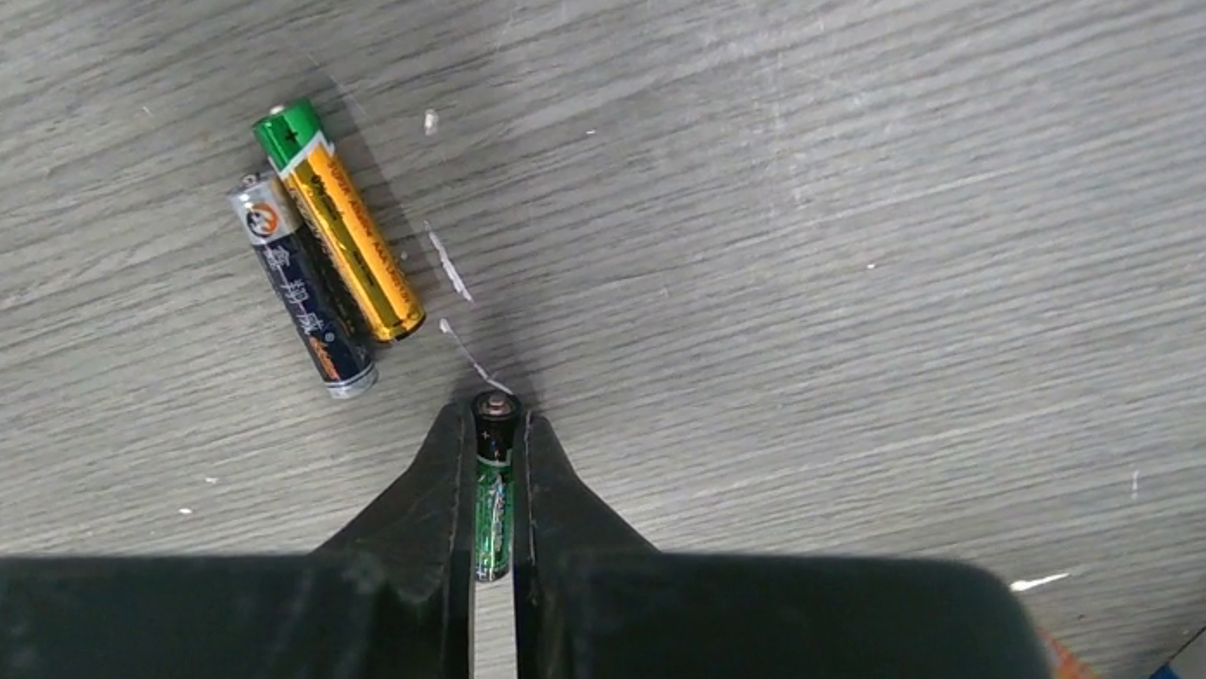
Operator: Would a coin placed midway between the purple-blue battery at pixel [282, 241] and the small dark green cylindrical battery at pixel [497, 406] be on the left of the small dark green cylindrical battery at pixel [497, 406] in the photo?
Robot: Yes.
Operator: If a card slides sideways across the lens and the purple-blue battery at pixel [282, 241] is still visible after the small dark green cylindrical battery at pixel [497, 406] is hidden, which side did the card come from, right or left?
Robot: Right.
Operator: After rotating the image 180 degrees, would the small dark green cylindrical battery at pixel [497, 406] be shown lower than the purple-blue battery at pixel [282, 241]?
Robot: No.
